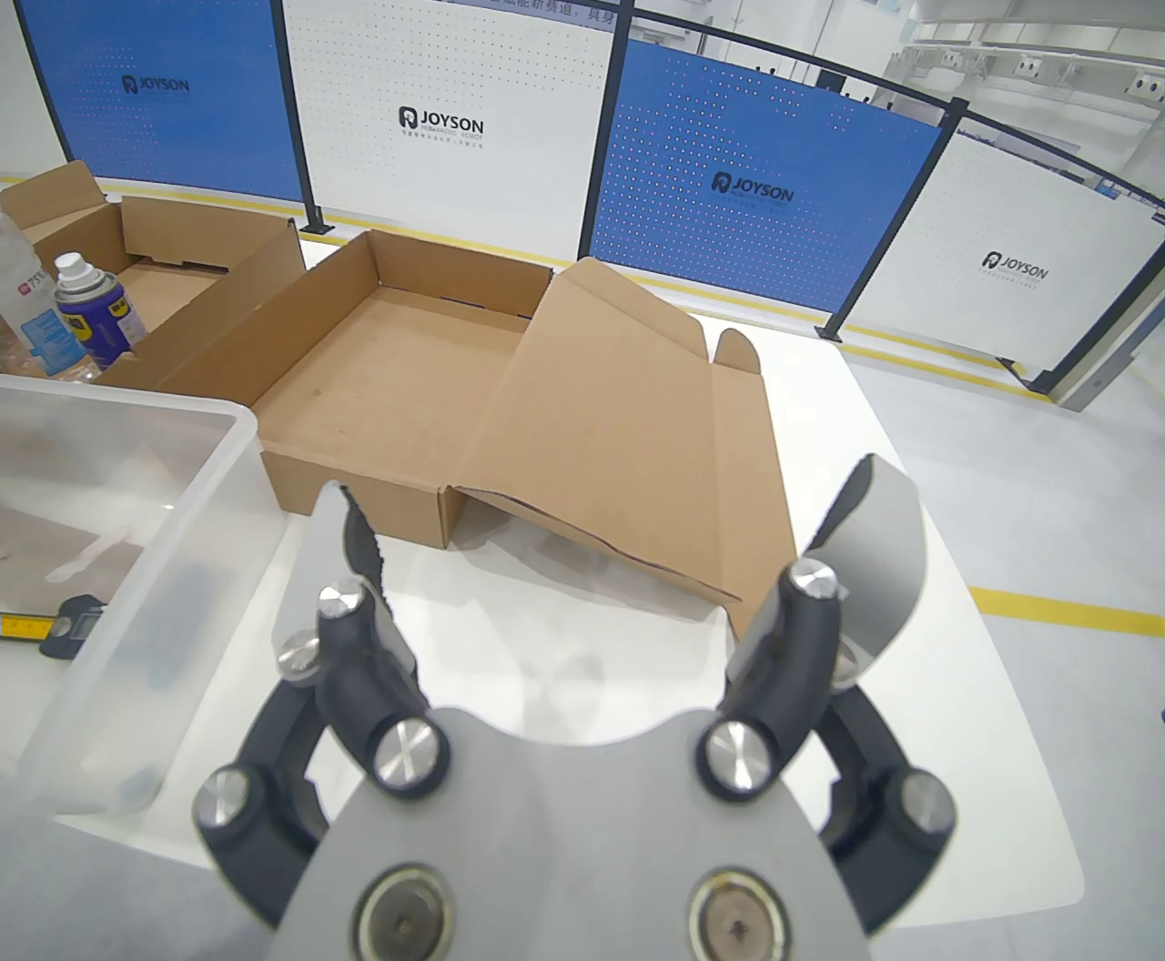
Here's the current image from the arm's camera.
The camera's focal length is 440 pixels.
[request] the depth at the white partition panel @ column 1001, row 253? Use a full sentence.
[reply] The camera's distance to the white partition panel @ column 1001, row 253 comes out to 205.3 centimeters.
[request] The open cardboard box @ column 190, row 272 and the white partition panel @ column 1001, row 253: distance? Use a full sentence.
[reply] The distance of the open cardboard box @ column 190, row 272 from the white partition panel @ column 1001, row 253 is about 314.2 centimeters.
